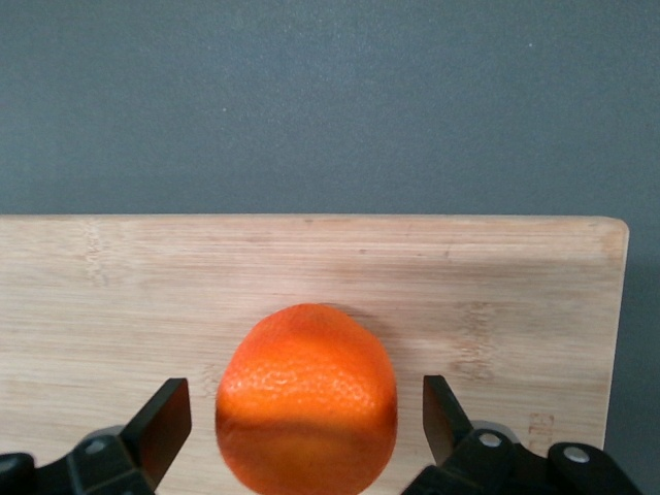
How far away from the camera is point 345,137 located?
176 millimetres

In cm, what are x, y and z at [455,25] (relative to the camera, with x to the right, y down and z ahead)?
(5.0, -9.2, 16.1)

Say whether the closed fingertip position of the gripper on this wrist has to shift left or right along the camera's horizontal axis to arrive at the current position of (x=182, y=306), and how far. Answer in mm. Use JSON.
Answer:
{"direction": "left", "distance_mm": 63}

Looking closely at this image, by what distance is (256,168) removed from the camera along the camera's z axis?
185mm

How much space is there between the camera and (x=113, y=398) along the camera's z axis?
0.691 feet

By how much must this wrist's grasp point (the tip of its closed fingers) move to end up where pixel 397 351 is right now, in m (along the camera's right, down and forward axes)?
(0.039, -0.018, 0.013)

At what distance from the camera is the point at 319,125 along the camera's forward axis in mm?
177

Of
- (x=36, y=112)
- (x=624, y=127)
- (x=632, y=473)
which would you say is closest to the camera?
(x=624, y=127)

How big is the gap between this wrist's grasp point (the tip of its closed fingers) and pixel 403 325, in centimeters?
5.2

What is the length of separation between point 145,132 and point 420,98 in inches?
5.11

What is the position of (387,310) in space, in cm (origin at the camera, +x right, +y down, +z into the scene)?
(2.4, 2.6, 17.5)

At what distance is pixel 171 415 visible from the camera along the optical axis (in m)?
0.134

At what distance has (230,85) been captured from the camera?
0.181 meters

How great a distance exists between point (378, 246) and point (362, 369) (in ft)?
0.185

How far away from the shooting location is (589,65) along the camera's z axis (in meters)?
0.155

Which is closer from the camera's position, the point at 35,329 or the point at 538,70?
the point at 538,70

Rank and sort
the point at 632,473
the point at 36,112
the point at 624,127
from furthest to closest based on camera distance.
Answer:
the point at 36,112 > the point at 632,473 > the point at 624,127

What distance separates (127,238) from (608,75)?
22.0 centimetres

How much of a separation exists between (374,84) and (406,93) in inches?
0.56

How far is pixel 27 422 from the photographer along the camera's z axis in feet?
0.736

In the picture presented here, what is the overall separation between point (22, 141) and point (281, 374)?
189mm

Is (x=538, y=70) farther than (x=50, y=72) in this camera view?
No

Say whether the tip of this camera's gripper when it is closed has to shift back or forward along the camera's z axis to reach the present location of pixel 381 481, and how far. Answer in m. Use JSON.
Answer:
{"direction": "forward", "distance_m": 0.027}

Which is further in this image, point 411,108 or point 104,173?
point 104,173

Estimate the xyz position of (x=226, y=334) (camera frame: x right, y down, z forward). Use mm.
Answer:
(-51, 40, 192)

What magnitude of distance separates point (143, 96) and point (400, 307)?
15.6cm

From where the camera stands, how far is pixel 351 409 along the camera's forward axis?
5.03 inches
